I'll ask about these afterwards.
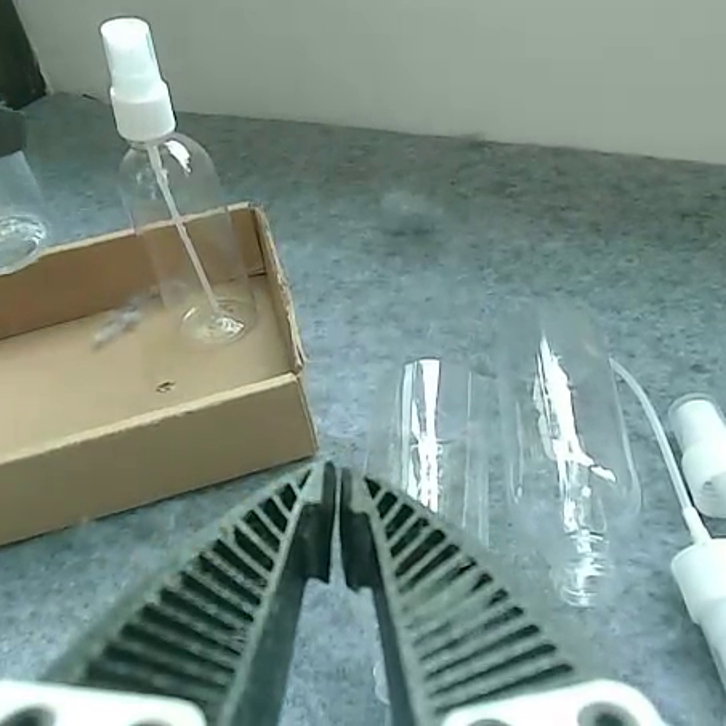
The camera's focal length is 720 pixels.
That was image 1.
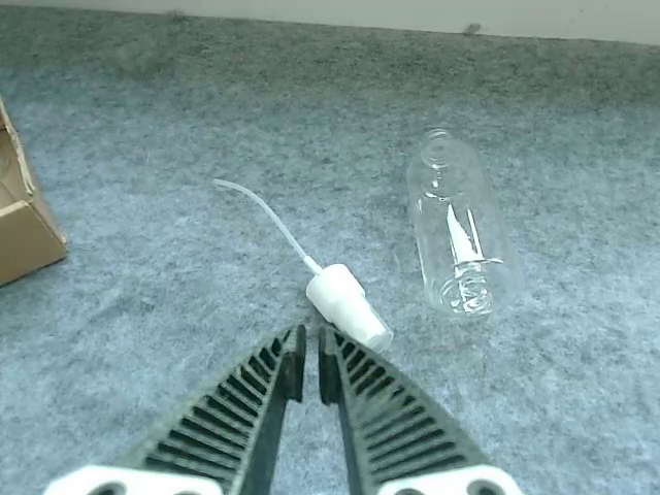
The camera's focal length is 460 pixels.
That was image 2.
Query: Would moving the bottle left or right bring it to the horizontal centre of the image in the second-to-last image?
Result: right
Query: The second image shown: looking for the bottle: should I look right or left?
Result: right
